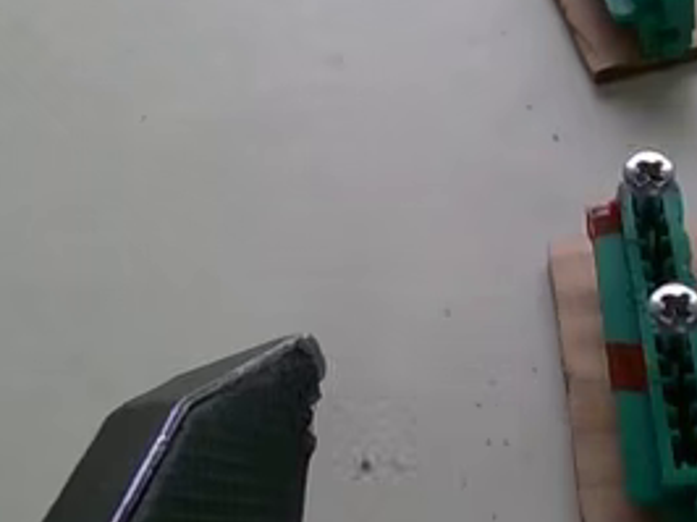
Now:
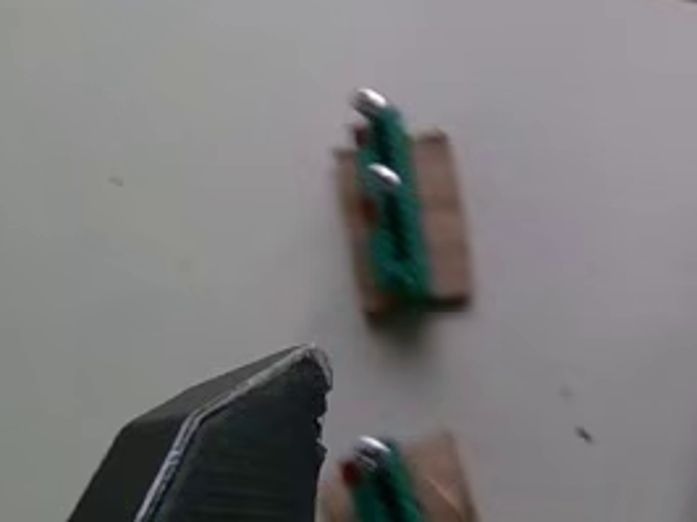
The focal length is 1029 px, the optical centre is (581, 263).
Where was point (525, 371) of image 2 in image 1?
out of view
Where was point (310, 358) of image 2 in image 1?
on the gripper
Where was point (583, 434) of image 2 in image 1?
out of view
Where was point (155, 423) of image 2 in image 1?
on the gripper
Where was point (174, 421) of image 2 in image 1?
on the gripper
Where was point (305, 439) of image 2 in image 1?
on the gripper
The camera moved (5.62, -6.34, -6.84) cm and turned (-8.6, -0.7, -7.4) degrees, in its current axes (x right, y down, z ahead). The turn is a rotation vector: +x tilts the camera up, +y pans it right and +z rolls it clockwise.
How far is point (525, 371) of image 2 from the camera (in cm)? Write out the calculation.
In image 1: out of view, so can't triangulate
Depth by eye ~ 21.9 cm
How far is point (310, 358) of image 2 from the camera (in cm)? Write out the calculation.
In image 1: it moves with the camera, so can't triangulate
Depth by eye ~ 10.7 cm
